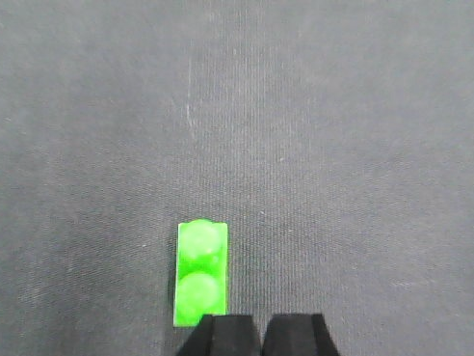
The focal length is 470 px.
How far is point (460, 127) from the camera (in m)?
0.36
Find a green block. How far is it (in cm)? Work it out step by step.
Location: (201, 236)
Edge pixels: (176, 272), (226, 273)
Size in the image = √((226 − 176)² + (273 − 272)²) = 50 px
Real size ≈ 3.0 cm
Depth = focal length × real size / size in the image = 470 × 3.0 / 50 = 28.2 cm
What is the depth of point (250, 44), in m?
0.37
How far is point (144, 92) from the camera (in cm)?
36.0
